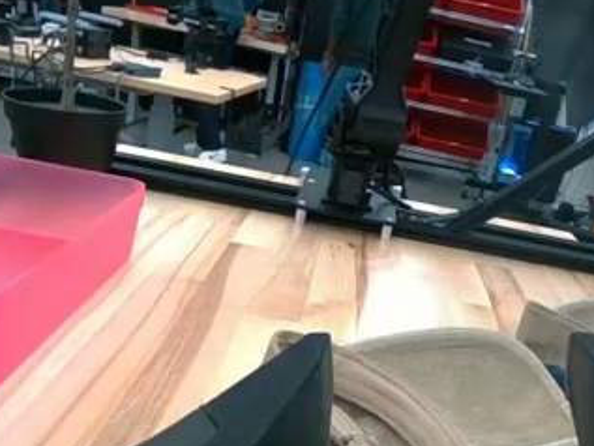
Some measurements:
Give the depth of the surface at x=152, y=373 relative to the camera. 425 millimeters.
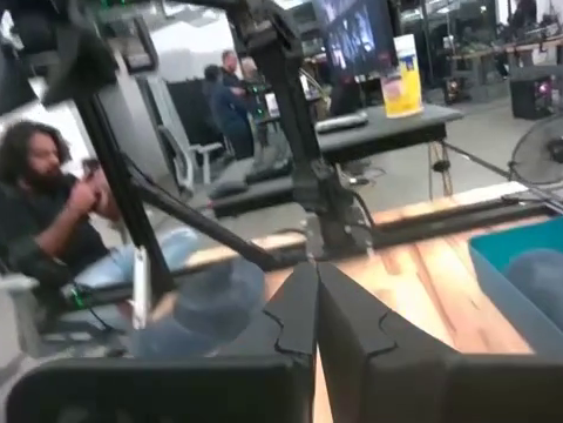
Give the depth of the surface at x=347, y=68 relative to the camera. 1218 millimeters.
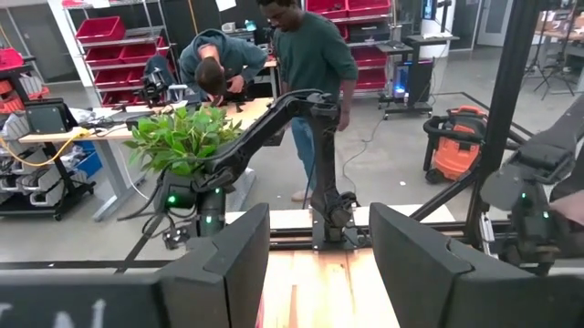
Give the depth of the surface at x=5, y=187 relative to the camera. 2616 millimeters.
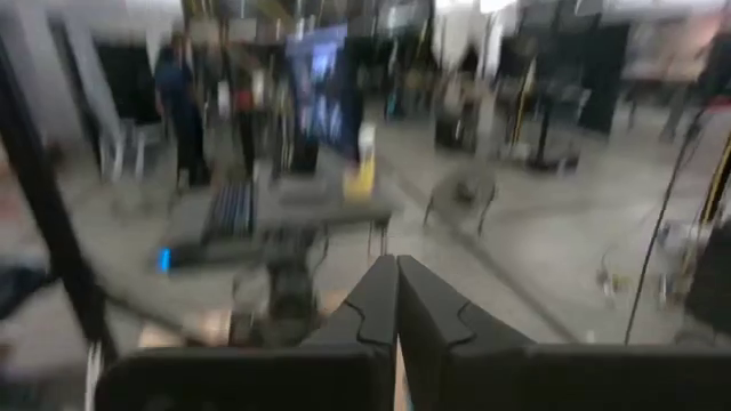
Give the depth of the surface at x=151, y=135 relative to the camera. 3919 millimeters.
